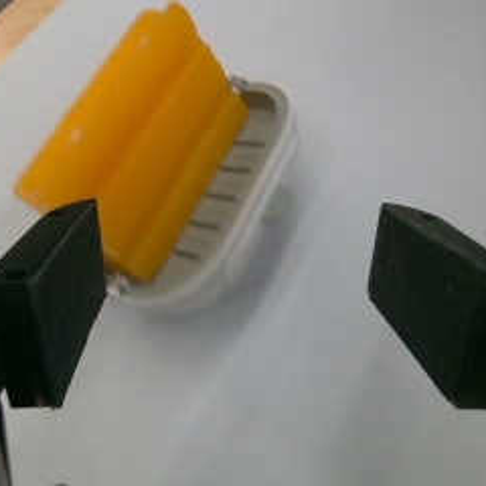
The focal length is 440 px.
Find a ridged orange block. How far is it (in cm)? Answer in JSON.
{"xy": [140, 152], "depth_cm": 18.7}
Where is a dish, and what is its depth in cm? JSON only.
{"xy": [235, 229], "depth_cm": 20.2}
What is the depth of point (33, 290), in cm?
7.4
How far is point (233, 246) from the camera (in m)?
0.201
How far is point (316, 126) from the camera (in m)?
0.270
